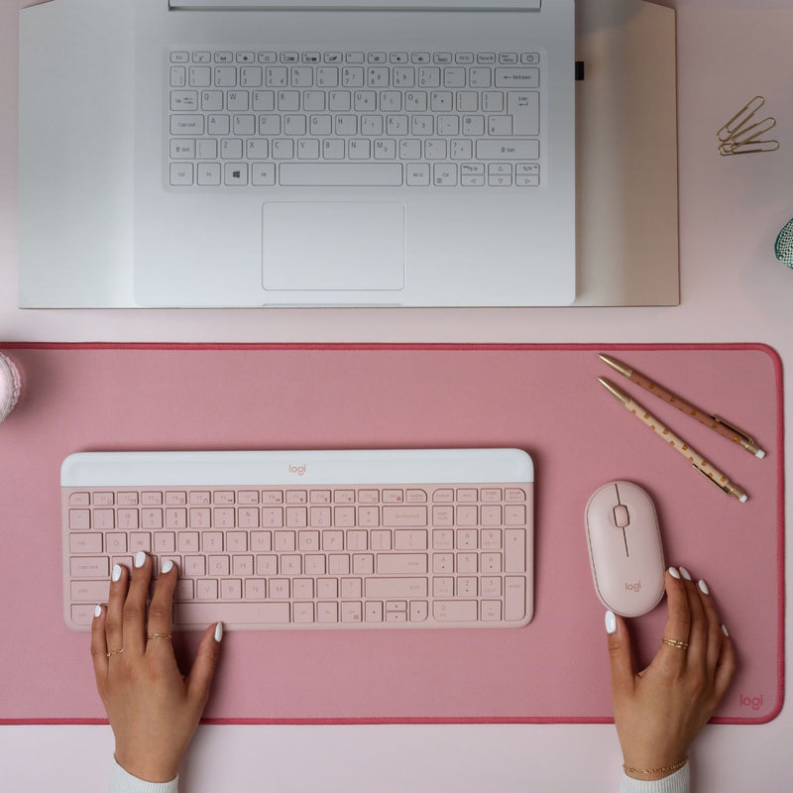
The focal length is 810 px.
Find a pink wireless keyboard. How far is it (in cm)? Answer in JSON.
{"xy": [307, 536], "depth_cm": 64.2}
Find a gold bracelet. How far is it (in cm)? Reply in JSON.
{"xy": [655, 770], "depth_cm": 63.5}
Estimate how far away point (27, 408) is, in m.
0.644
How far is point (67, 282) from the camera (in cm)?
62.8
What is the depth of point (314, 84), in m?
0.602
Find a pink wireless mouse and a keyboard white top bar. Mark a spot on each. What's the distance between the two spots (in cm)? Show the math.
Pink wireless mouse: pixel (624, 548), depth ≈ 63.5 cm
Keyboard white top bar: pixel (298, 469), depth ≈ 63.7 cm
Difference in the image plane ≈ 26.5 cm
Depth difference = 63.7 - 63.5 = 0.2 cm
Distance = √(difference in the image plane² + depth difference²) = √(26.5² + 0.2²) = 26.5 cm
